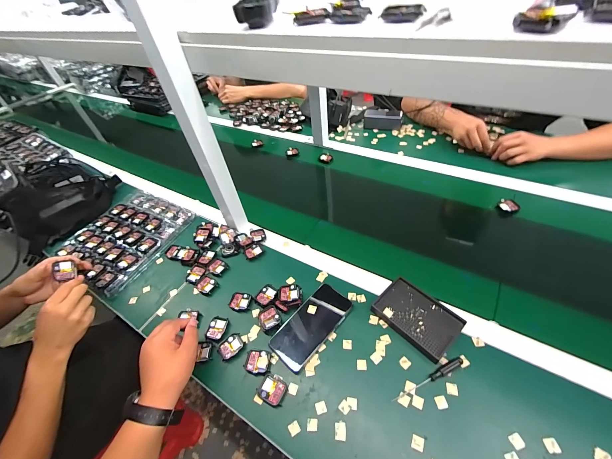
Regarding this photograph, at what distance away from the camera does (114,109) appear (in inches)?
66.33

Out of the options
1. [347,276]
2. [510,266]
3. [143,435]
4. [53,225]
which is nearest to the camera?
[143,435]

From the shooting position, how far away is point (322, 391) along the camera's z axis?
435 millimetres

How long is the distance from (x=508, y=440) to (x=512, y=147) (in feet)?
2.272

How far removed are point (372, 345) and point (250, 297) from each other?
0.255m

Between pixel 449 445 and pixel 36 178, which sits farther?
pixel 36 178

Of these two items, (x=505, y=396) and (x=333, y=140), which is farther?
(x=333, y=140)

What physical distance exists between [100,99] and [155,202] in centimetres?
146.6

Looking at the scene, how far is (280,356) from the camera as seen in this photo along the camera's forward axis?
0.473m

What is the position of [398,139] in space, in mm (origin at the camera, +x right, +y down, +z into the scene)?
(316, -306, 909)

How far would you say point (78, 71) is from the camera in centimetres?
154.9

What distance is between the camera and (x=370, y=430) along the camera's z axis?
1.299 feet

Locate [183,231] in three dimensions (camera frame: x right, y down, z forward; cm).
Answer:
(-32.2, 0.7, 70.3)

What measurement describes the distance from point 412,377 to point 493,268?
0.808 meters

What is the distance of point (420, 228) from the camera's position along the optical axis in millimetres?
1252

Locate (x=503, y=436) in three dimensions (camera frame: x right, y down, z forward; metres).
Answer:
(0.274, 0.288, 0.371)

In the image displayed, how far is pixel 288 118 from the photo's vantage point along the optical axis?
1064 millimetres

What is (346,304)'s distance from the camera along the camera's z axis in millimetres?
513

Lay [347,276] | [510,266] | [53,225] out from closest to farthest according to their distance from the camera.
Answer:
[347,276] < [53,225] < [510,266]

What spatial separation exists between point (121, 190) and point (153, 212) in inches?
9.45

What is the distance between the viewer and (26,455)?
442 mm

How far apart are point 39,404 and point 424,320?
2.273 ft

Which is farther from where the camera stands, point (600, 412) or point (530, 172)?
point (530, 172)
